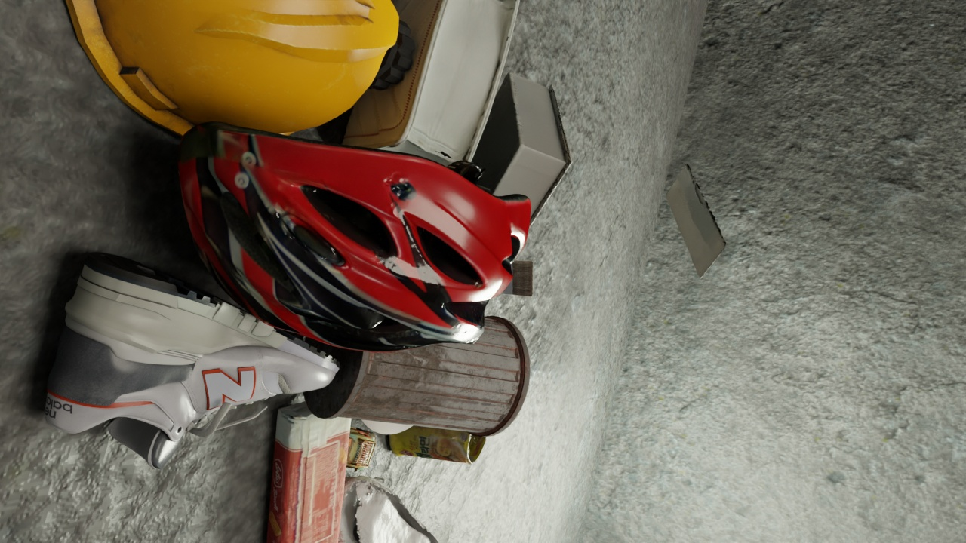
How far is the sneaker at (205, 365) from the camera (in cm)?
50.8
